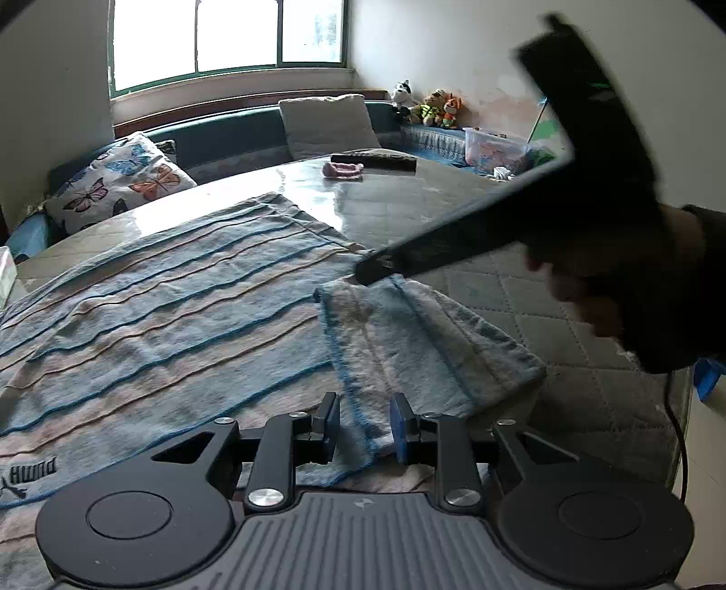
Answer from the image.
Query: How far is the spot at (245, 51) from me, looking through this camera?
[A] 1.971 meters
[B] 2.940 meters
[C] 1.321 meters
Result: [A]
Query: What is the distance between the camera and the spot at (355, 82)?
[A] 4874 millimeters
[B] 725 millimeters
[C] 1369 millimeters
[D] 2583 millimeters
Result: [D]
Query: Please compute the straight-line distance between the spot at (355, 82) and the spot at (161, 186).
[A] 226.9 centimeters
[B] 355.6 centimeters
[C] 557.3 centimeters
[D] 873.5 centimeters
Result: [A]
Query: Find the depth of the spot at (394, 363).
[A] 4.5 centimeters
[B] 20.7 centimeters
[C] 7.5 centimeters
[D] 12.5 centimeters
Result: [B]
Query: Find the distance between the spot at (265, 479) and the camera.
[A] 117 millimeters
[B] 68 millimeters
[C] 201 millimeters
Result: [B]
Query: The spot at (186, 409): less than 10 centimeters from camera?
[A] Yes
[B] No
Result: [B]
